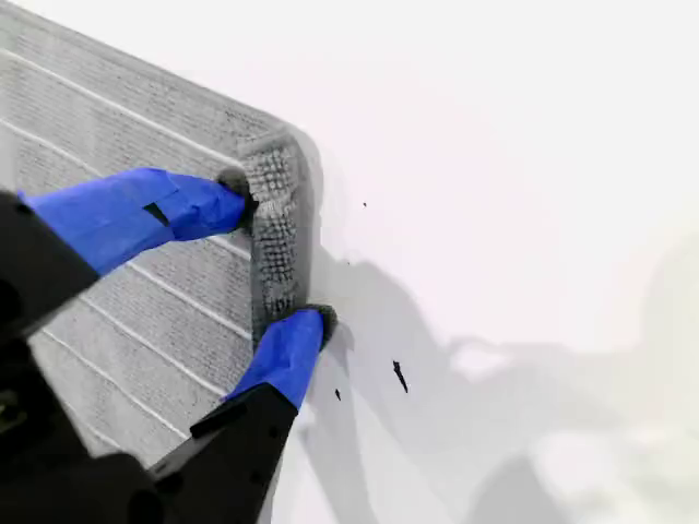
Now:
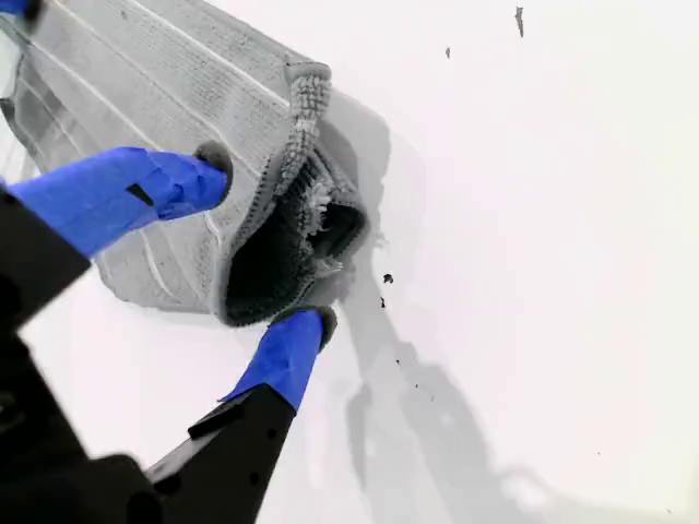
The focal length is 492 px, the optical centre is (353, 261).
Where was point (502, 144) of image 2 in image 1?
[386, 464]
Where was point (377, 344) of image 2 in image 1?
out of view
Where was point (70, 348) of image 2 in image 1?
out of view
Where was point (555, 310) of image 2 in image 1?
out of view
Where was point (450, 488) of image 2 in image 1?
out of view
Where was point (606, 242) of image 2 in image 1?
out of view
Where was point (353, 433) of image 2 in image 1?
out of view
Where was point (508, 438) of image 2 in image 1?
out of view
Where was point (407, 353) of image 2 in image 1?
out of view
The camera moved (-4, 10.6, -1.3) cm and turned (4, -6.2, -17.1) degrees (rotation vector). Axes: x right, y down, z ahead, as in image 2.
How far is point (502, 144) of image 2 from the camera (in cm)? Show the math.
In image 1: (386, 464)
Lens distortion: small
Corrected for the turn = (386, 464) rotated by (-4, 6.2, 17.1) degrees = (372, 515)
Parallax in y = 515 - 144 = 371 px
Pixels from centre = 515 - 261 = 254 px
Depth = (focal length × move down - pixels from centre × move ahead) / parallax = (492 × 10.6 - 254 × (-1.3)) / 371 = (5215.2 - (-330.2)) / 371 = 5545.4 / 371 = 14.9 cm
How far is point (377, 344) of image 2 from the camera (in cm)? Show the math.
In image 1: out of view, so can't triangulate
Depth by eye ≈ 17.2 cm
